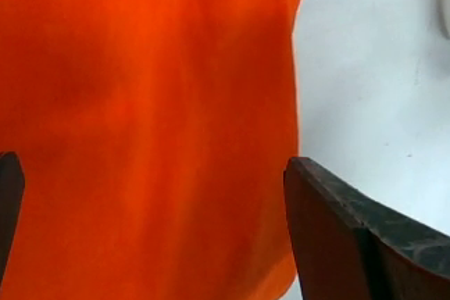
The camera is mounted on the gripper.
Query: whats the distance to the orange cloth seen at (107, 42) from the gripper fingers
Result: 4.8 cm
